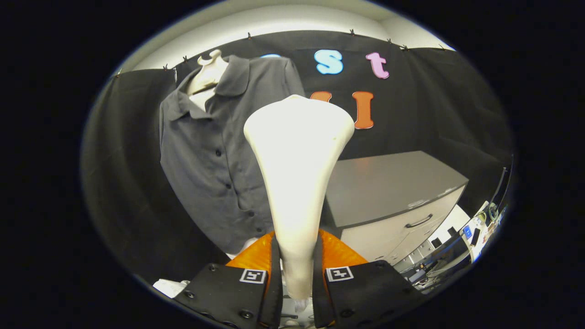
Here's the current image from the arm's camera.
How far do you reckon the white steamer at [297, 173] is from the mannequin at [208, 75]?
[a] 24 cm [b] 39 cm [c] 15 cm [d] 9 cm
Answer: b
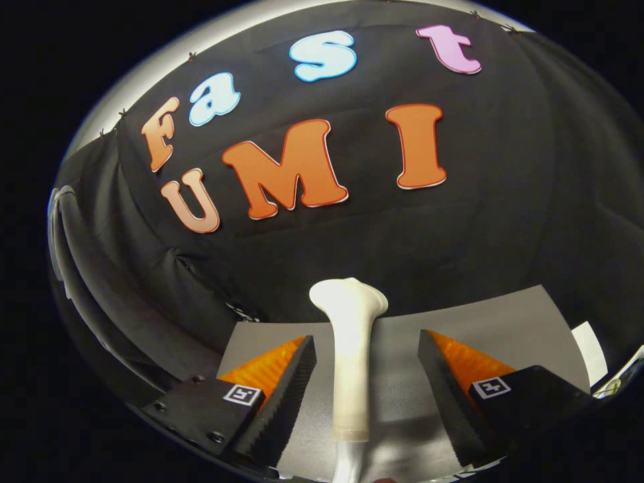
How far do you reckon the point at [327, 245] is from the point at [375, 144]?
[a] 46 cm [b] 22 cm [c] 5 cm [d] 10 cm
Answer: a
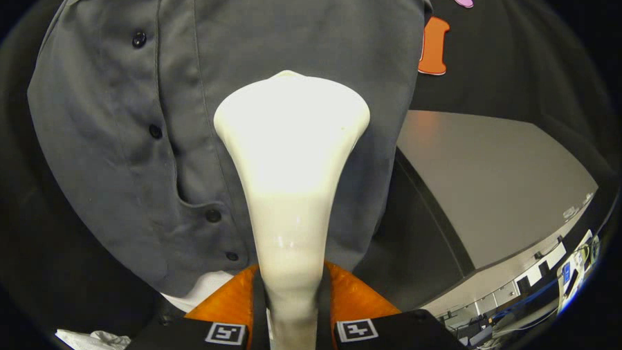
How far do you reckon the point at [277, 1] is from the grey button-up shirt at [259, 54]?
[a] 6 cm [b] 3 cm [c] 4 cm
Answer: a
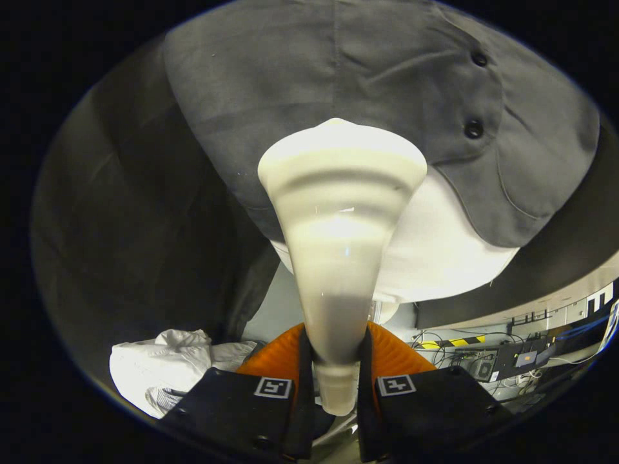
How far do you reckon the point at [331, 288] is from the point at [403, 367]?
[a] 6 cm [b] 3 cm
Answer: a
